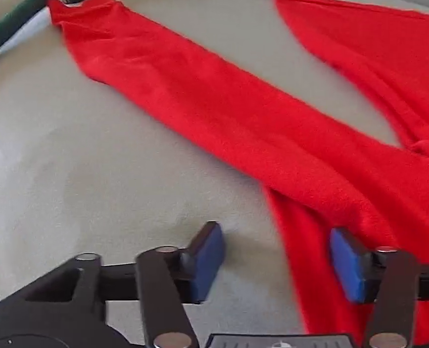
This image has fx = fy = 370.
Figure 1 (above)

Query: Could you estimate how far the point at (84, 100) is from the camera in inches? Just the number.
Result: 9.8
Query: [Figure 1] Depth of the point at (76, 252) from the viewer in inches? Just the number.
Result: 6.6
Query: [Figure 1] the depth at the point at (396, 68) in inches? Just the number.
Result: 12.7
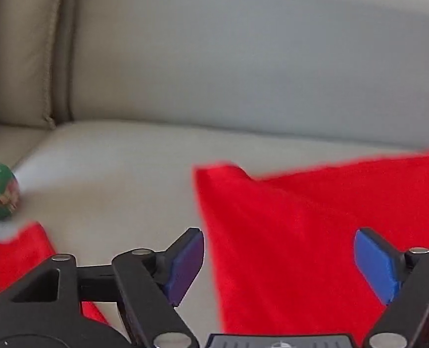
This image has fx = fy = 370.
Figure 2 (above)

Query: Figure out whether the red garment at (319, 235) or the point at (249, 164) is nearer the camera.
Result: red garment at (319, 235)
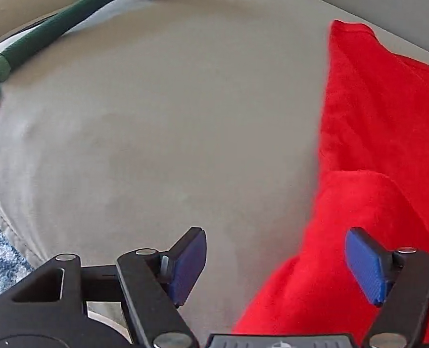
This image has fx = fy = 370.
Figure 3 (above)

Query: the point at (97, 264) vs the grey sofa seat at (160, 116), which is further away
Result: grey sofa seat at (160, 116)
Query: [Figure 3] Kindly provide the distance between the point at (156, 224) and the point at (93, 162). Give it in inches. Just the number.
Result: 2.7
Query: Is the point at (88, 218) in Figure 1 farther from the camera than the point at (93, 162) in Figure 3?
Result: Nope.
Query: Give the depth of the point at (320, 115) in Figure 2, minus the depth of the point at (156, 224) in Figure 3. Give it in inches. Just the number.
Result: 14.2
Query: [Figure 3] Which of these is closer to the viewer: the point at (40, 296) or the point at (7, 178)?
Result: point at (40, 296)
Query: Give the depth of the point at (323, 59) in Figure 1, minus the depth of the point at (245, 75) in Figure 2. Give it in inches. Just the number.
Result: -11.4
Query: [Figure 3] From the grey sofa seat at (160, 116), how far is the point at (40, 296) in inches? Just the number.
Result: 9.2
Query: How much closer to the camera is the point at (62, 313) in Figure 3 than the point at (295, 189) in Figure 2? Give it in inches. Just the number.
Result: 16.3
